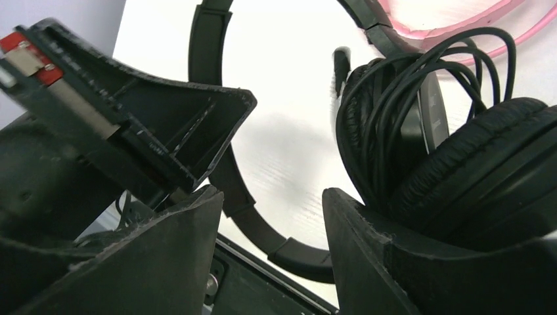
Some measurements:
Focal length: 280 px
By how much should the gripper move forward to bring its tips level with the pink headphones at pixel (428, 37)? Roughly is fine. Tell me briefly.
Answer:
Approximately 150 mm.
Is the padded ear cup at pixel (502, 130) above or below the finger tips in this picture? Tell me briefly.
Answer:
The padded ear cup at pixel (502, 130) appears above the finger tips in the picture.
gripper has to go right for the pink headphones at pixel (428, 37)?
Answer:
Yes
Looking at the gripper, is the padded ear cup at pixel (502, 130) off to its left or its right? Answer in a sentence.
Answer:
That's right.
